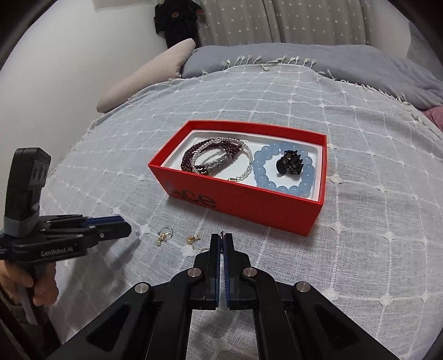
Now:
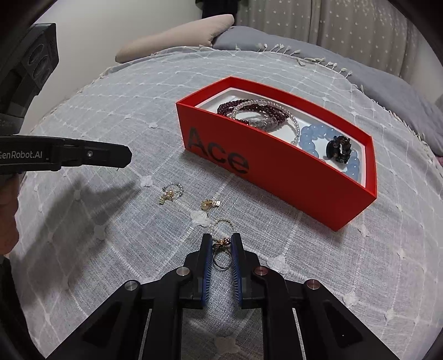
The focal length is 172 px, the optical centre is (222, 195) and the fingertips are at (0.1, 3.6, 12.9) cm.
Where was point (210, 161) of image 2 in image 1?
[189, 202]
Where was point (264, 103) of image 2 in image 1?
[220, 140]
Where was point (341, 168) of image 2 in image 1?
[296, 180]
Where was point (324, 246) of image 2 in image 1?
[294, 253]
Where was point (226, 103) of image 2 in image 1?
[190, 149]
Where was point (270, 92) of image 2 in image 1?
[223, 126]
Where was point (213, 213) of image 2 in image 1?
[197, 244]
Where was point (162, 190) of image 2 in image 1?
[158, 235]
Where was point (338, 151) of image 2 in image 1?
[288, 166]
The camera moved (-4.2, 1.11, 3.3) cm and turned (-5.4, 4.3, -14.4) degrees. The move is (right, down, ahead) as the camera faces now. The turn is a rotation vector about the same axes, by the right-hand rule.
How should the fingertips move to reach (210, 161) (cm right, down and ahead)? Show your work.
Match in image 1: (189, 202)
Lens distortion: small
Corrected for the turn = (189, 202) rotated by (5.4, -4.3, 14.4) degrees = (177, 176)
Parallax in x = 177 − 210 = -33 px
Pixels from centre = 177 − 222 = -45 px
Depth = (focal length × move right − pixels from centre × move ahead) ÷ parallax = (172 × (-4.2) − (-45) × 3.3) ÷ (-33) = (-722.4 − (-148.5)) ÷ (-33) = -573.9 ÷ (-33) = 17.4 cm
Right of the camera = (x − centre x) × depth ÷ focal length = (210 − 222) × 17.4 ÷ 172 = -1.2 cm
Down from the camera = (y − centre y) × depth ÷ focal length = (161 − 195) × 17.4 ÷ 172 = -3.4 cm
From the fingertips = (right, down, depth) − fingertips = (-1.2, -3.4, 17.4) − (0.1, 3.6, 12.9) = (-1.3, -7.0, 4.5) cm
Would closing now pinch that exact spot? no
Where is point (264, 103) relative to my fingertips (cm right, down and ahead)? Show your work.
Match in image 1: (220, 140)
Lens distortion: too large to triangulate
Depth ≈ 15.6 cm
Right of the camera ≈ 4.4 cm
Down from the camera ≈ -9.4 cm
From the fingertips = (right, down, depth) − fingertips = (4.4, -9.4, 15.6) − (0.1, 3.6, 12.9) = (4.3, -13.0, 2.7) cm
Would closing now pinch that exact spot? no
